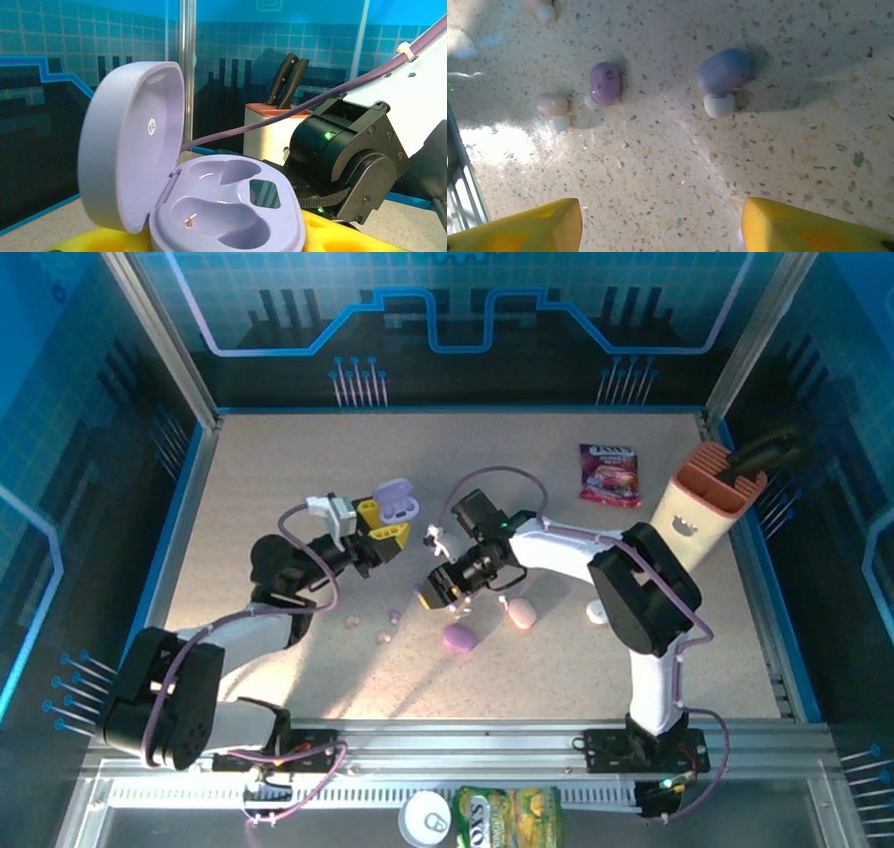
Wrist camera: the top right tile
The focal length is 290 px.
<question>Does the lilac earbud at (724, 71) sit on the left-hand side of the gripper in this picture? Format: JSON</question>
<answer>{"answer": false}</answer>
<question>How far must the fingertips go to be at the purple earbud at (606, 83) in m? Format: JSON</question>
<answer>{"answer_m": 0.074}</answer>
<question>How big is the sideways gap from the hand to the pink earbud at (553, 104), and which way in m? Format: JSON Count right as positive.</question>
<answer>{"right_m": -0.064}</answer>
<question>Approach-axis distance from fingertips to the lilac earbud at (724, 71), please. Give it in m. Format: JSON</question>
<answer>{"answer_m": 0.034}</answer>
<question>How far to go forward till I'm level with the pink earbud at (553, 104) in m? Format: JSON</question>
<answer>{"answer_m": 0.087}</answer>
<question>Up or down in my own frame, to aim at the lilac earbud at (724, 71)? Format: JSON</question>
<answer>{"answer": "up"}</answer>
